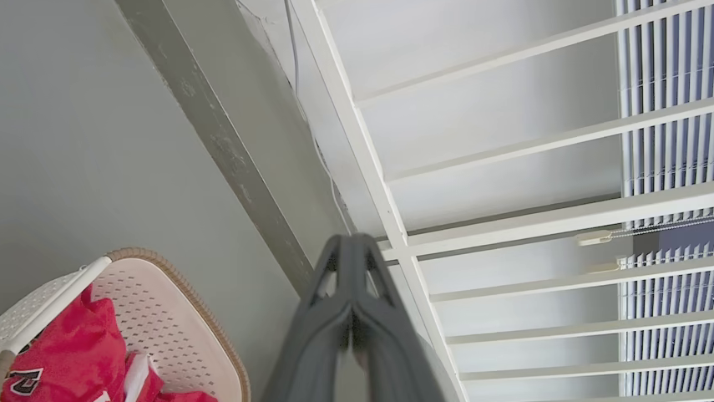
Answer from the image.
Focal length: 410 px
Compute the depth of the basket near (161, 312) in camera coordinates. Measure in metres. 0.465m or so.
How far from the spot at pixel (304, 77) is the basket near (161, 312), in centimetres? It comes to 71.9cm.
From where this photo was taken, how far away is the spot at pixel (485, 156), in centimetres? I'd say 86.1cm.
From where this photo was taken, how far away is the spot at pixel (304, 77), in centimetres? 102.6cm from the camera.
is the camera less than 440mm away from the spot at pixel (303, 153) No
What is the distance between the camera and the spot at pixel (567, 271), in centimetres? Estimated at 117.7cm.
